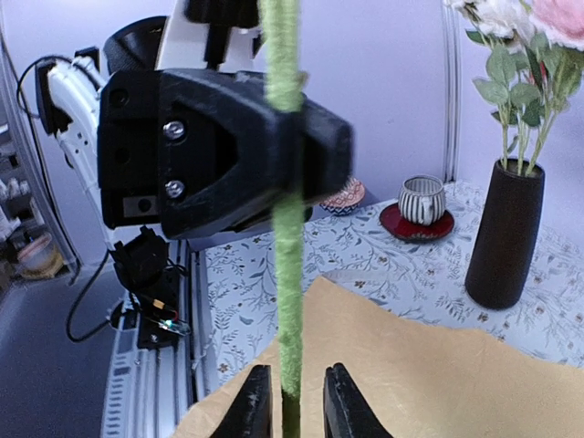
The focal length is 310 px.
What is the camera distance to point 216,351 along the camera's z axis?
40.9 cm

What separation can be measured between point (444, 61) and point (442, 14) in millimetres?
128

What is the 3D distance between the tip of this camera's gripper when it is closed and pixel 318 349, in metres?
0.32

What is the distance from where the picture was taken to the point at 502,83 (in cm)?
30.3

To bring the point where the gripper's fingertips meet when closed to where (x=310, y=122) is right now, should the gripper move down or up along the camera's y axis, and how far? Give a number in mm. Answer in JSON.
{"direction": "up", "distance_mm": 72}

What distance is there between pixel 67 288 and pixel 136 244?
34.3 cm

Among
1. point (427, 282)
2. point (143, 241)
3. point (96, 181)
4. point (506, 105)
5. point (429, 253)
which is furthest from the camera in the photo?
point (429, 253)

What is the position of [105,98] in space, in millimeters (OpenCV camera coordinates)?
(-76, -48, 103)

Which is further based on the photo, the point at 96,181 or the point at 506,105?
the point at 96,181

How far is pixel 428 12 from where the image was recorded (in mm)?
600

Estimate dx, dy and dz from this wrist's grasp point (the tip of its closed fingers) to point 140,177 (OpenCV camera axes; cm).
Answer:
(-6.8, -7.0, 2.9)

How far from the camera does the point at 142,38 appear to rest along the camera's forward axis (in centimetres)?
15.9

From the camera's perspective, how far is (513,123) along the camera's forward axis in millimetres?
319

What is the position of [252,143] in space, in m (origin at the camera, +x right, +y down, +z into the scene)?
(-0.009, -0.016, 0.066)

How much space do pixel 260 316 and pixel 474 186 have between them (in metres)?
0.64

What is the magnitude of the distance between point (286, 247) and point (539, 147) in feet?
1.11

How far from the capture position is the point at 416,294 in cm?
45.4

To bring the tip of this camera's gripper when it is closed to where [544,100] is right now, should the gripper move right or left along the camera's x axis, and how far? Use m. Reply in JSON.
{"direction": "right", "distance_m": 0.245}

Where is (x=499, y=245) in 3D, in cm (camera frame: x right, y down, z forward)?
(27.1, 3.6, 34.5)

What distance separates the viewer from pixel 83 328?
1.493ft

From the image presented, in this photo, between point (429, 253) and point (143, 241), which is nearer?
point (143, 241)

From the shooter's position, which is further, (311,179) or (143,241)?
(143,241)

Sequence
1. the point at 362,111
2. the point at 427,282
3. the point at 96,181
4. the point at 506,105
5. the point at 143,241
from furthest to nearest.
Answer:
1. the point at 362,111
2. the point at 427,282
3. the point at 143,241
4. the point at 96,181
5. the point at 506,105

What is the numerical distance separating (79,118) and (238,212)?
0.33m

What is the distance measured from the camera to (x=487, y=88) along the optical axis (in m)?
0.32

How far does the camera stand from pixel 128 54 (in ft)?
0.53

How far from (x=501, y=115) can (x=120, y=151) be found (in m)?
0.41
